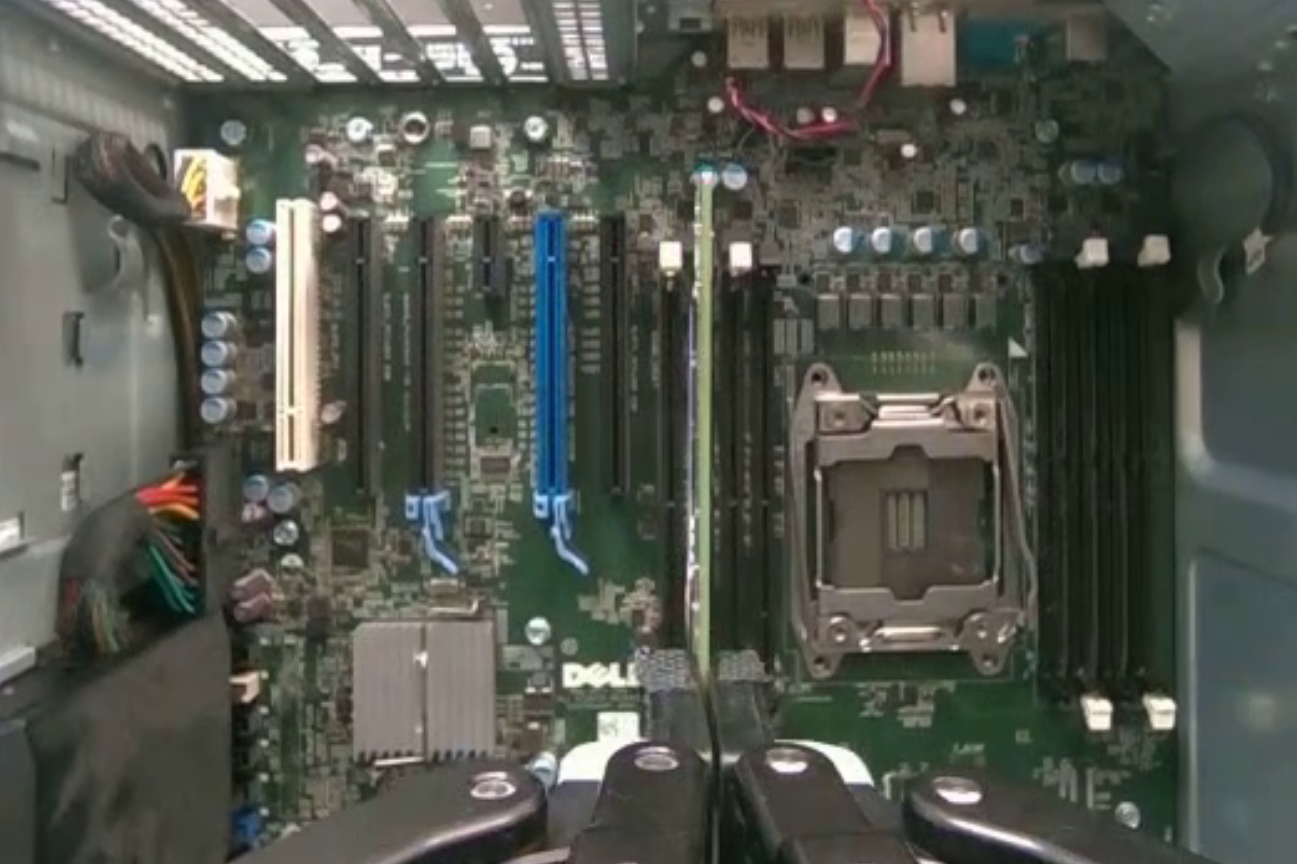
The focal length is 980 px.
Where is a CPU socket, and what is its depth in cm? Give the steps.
Pixel: (907, 521)
Edges: (907, 395), (911, 652)
Apparent span = √((911 − 907)² + (652 − 395)²) = 257 px
Real span ≈ 8.4 cm
Distance = focal length × real span / apparent span = 980 × 8.4 / 257 = 32.0 cm
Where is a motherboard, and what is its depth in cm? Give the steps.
Pixel: (601, 379)
Edges: (244, 454), (1168, 436)
Apparent span = √((1168 − 244)² + (454 − 436)²) = 924 px
Real span ≈ 30.5 cm
Distance = focal length × real span / apparent span = 980 × 30.5 / 924 = 32.3 cm
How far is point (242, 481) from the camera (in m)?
0.317
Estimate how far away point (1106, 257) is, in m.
0.313
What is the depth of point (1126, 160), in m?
0.328
